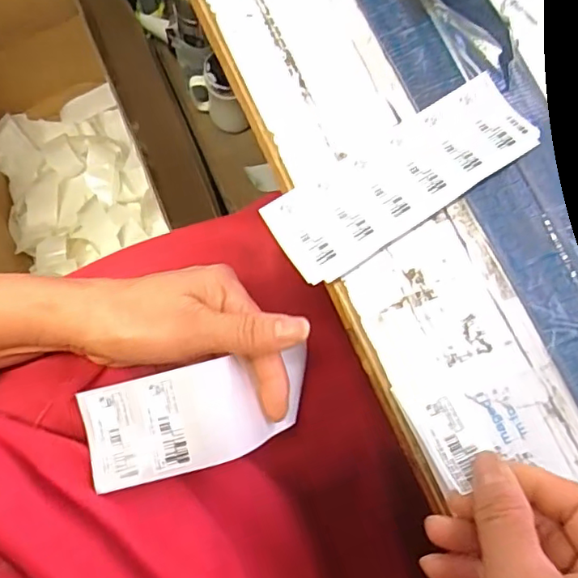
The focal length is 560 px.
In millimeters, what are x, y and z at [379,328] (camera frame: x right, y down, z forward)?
(50, 22, 310)

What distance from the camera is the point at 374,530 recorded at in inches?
14.99

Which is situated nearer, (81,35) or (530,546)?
(530,546)

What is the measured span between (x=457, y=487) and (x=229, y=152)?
2.654ft

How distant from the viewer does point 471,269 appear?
320 millimetres

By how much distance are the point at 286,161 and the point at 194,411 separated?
0.152 meters

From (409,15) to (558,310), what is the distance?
8.09 inches

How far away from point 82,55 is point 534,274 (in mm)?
971

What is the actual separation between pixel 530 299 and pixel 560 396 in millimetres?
54

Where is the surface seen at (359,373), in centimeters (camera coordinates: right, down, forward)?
(5.1, 6.2, 40.9)

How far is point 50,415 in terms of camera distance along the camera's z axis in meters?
0.300

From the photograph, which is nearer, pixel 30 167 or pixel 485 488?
pixel 485 488

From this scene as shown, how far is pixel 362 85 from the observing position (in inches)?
13.53

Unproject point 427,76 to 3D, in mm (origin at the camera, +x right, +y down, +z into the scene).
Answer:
(86, -132, 346)

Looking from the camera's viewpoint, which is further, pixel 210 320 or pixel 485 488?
pixel 210 320

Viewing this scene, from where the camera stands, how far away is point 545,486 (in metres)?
0.244

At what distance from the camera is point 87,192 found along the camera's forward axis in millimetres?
1057

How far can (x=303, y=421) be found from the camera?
0.393 m

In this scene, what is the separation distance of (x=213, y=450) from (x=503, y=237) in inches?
7.92

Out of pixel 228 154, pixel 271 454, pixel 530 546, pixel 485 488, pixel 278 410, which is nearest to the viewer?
pixel 530 546

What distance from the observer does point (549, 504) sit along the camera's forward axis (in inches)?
9.49

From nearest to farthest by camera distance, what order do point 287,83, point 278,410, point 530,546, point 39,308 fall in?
point 530,546
point 39,308
point 278,410
point 287,83

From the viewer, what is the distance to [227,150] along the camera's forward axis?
3.185ft
